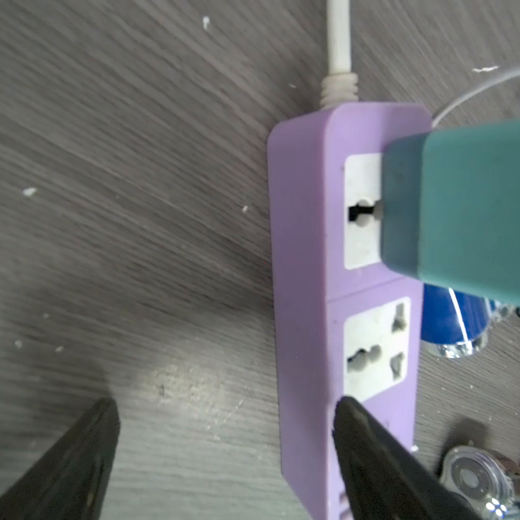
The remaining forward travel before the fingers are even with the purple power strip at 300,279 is 2 centimetres.
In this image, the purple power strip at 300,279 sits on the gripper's right.
